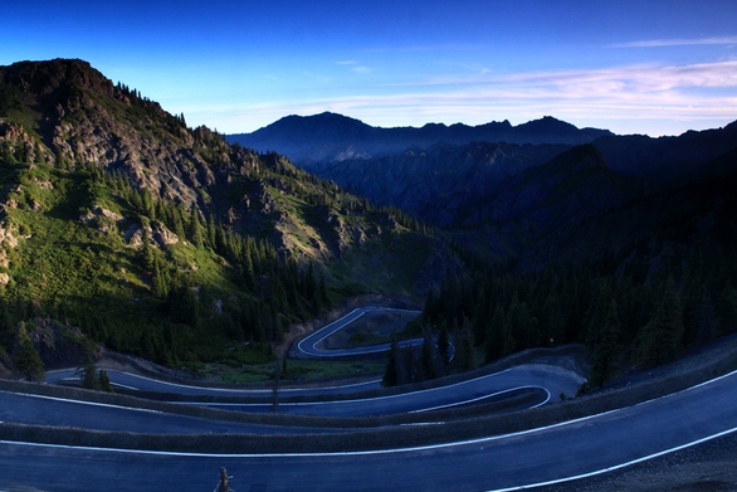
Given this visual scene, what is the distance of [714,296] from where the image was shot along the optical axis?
2133 inches

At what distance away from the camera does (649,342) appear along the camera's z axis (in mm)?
42718

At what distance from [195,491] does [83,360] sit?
4834cm

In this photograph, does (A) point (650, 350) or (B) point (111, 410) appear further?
(A) point (650, 350)

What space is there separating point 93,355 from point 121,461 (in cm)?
4468

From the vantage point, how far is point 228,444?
904 inches

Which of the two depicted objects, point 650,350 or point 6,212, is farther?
point 6,212

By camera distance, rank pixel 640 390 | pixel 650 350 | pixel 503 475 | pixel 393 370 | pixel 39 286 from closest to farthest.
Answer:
pixel 503 475 → pixel 640 390 → pixel 650 350 → pixel 393 370 → pixel 39 286

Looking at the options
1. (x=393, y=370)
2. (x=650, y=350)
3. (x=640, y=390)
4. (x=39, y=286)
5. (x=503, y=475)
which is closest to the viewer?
(x=503, y=475)

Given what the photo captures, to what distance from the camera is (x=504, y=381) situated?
46061 millimetres

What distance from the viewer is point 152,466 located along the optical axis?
21.9 meters

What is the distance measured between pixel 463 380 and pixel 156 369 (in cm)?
4184

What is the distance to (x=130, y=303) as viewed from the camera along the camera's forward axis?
77.3 meters

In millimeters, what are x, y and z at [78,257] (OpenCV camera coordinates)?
(-48818, 1919, 77855)

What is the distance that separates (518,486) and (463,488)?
2377 mm

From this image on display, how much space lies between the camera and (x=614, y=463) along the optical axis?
21.4 m

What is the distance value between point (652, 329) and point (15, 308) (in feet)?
247

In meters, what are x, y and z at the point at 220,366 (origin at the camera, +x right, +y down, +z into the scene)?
(-23.12, 18.89, 72.46)

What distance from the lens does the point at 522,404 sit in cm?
3987

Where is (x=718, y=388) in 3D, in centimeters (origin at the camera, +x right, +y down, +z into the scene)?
(2063, 838, 2747)

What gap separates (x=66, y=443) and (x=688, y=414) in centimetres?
3260

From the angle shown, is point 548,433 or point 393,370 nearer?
point 548,433

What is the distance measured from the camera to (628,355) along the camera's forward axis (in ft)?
171
